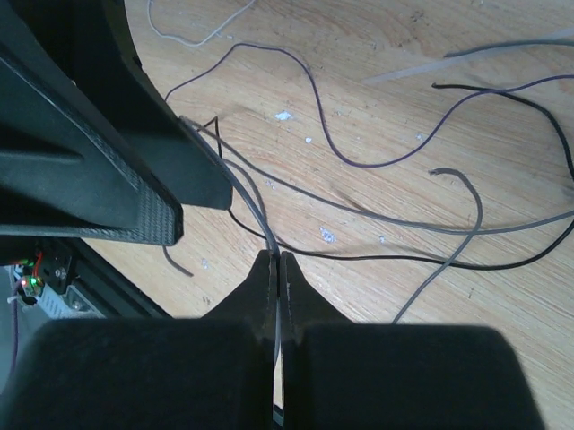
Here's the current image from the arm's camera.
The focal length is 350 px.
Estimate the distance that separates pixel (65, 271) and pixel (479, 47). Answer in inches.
20.1 in
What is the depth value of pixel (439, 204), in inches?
10.2 in
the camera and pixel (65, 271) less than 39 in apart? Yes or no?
yes
